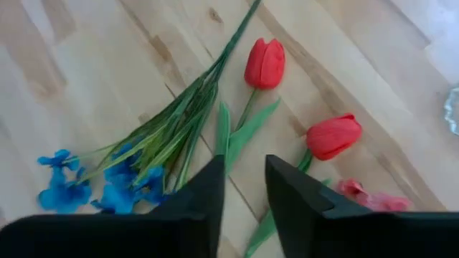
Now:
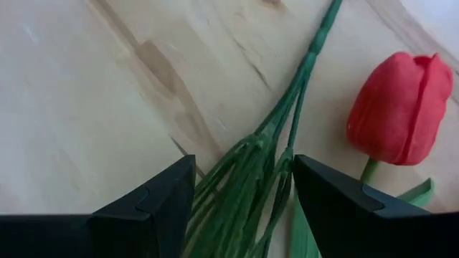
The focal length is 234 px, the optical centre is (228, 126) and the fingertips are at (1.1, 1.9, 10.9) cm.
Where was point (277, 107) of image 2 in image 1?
[215, 64]
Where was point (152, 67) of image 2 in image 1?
[157, 49]
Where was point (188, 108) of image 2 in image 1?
[173, 68]
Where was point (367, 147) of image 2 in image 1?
[249, 81]
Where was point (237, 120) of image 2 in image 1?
[196, 73]
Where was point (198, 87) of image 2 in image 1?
[179, 58]
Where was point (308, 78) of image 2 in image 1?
[230, 51]
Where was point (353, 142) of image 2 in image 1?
[245, 80]
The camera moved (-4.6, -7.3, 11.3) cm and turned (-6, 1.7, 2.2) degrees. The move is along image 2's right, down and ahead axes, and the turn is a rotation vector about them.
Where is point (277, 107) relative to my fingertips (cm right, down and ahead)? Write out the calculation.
In image 1: (215, 64)
Lens distortion: small
Without the rotation = (215, 64) rotated by (6, -1.7, -2.2) degrees = (205, 37)
Disparity in x = 205 - 277 = -72 px
Pixels from centre = 205 - 228 = -23 px
Depth = (focal length * move right - pixels from centre * move ahead) / disparity = (234 * (-4.6) - (-23) * 11.3) / (-72) = (-1076.4 - (-259.9)) / (-72) = -816.5 / (-72) = 11.3 cm
Right of the camera = (x - centre x) * depth / focal length = (277 - 228) * 11.3 / 234 = 2.4 cm
Down from the camera = (y - centre y) * depth / focal length = (107 - 126) * 11.3 / 234 = -0.9 cm
Offset = (right, down, depth) - fingertips = (2.4, -0.9, 11.3) - (1.1, 1.9, 10.9) = (1.3, -2.8, 0.4) cm
Would the fingertips close on that exact spot? no
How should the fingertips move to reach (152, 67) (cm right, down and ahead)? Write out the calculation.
In image 1: (157, 49)
Lens distortion: small
Without the rotation = (157, 49) rotated by (6, -1.7, -2.2) degrees = (143, 23)
Disparity in y = 23 - 67 = -44 px
Pixels from centre = 23 - 126 = -103 px
Depth = (focal length * move down - pixels from centre * move ahead) / disparity = (234 * (-7.3) - (-103) * 11.3) / (-44) = (-1708.2 - (-1163.9)) / (-44) = -544.3 / (-44) = 12.4 cm
Right of the camera = (x - centre x) * depth / focal length = (152 - 228) * 12.4 / 234 = -4.0 cm
Down from the camera = (y - centre y) * depth / focal length = (67 - 126) * 12.4 / 234 = -3.1 cm
Offset = (right, down, depth) - fingertips = (-4.0, -3.1, 12.4) - (1.1, 1.9, 10.9) = (-5.1, -5.0, 1.5) cm
Would the fingertips close on that exact spot? no
